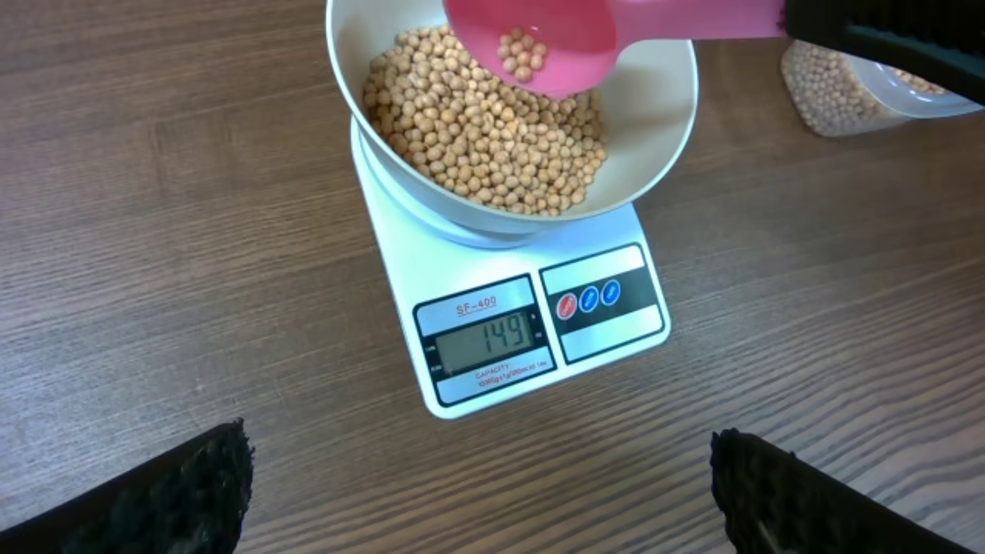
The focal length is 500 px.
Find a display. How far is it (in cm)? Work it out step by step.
Location: (497, 337)
Edge pixels: (441, 356), (529, 326)
Span in the image = √((529 - 441)² + (356 - 326)²) = 93 px
True span ≈ 5.0 cm
Depth = focal length × true span / span in the image = 500 × 5.0 / 93 = 26.9 cm
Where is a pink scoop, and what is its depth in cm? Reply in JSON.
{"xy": [587, 30], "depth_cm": 19.3}
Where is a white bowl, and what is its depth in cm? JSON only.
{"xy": [651, 83], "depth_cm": 25.6}
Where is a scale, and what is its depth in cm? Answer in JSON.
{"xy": [525, 310], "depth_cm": 27.4}
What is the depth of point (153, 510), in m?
0.069
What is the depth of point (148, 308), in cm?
24.9
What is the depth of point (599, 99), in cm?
28.6
